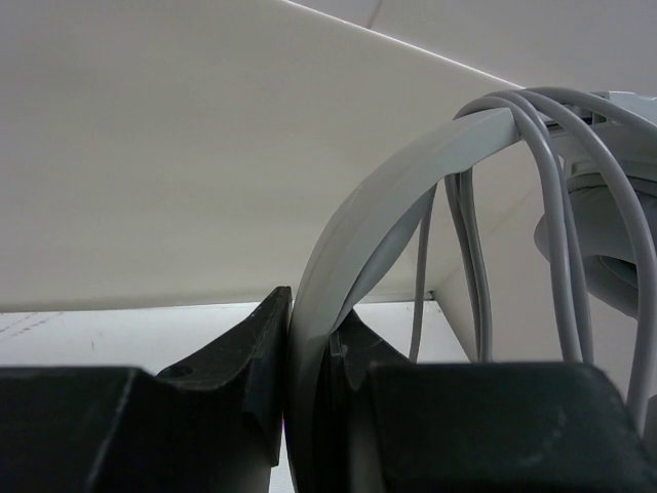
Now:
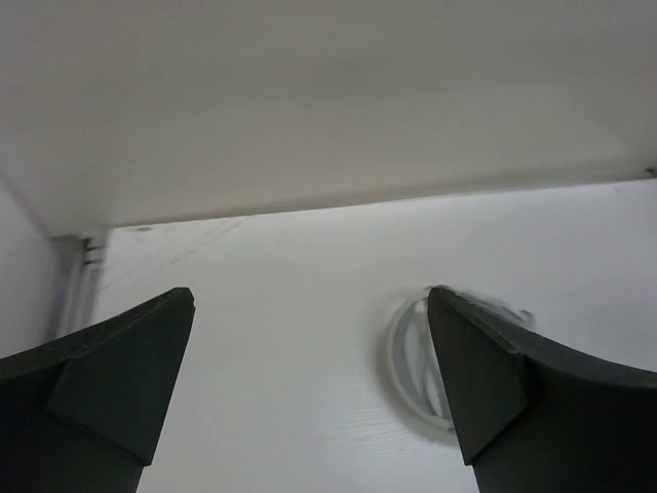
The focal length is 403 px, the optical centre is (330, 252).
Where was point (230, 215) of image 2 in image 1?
[37, 309]
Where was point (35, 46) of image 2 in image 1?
out of view
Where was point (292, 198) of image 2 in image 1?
[116, 296]
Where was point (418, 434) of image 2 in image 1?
out of view
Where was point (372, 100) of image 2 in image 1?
[212, 223]
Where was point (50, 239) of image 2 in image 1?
out of view
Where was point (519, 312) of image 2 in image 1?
hidden
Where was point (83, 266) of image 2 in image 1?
out of view
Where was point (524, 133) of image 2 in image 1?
hidden
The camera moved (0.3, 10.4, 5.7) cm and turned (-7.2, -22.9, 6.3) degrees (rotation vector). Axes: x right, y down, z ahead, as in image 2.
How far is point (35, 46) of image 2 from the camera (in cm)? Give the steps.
In image 1: out of view, so can't triangulate
Estimated depth ≈ 45.3 cm
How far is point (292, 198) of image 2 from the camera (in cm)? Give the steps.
In image 1: (116, 296)
Lens distortion: small
Corrected for the turn = (116, 296) rotated by (7.2, 22.9, -6.3) degrees = (298, 255)
Parallax in y = 255 − 198 = 57 px
Pixels from centre = 255 − 252 = 3 px
Depth = (focal length × move down − pixels from centre × move ahead) ÷ parallax = (403 × 10.4 − 3 × 5.7) ÷ 57 = (4191.2 − 17.1) ÷ 57 = 4174.1 ÷ 57 = 73.2 cm
